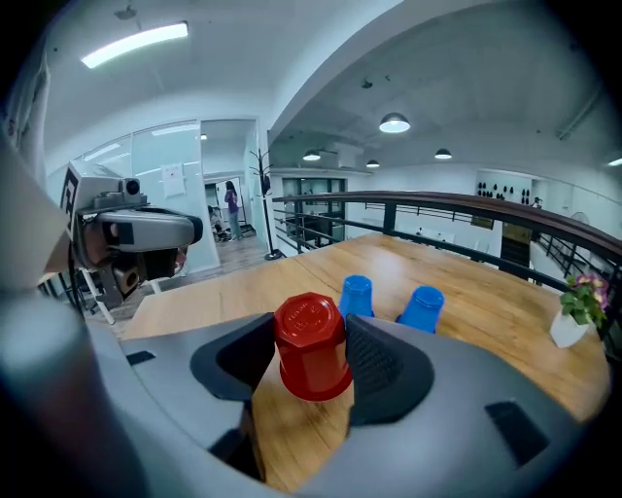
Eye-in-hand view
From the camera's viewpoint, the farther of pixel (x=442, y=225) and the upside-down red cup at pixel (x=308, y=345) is pixel (x=442, y=225).
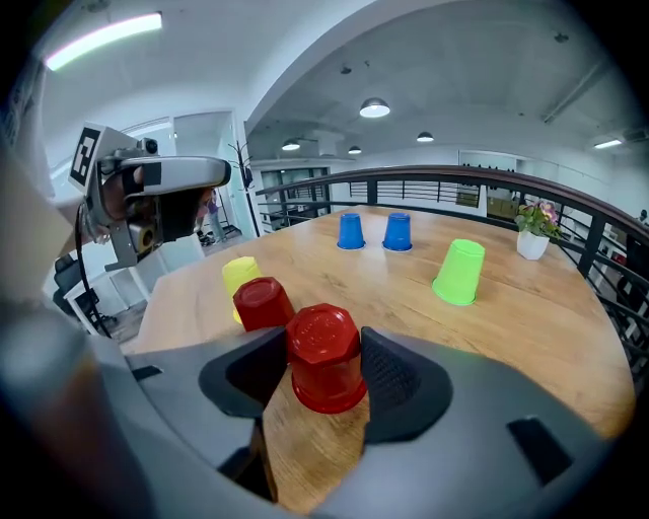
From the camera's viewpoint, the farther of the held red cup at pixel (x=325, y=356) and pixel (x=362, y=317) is pixel (x=362, y=317).
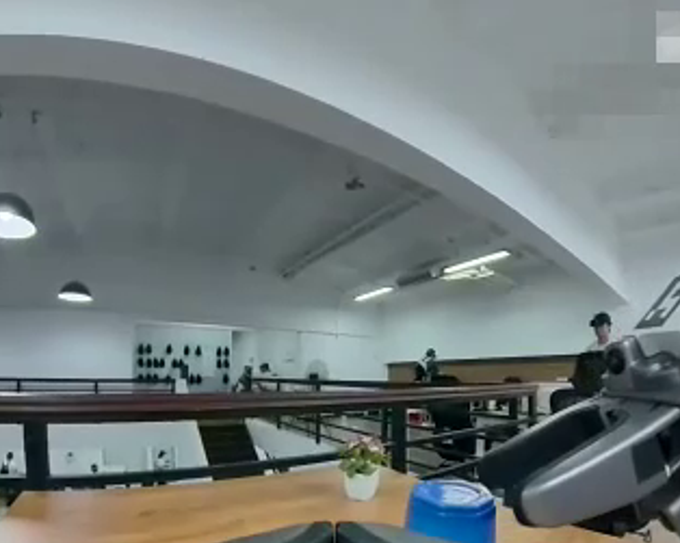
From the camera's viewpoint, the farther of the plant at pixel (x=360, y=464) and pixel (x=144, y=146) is pixel (x=144, y=146).
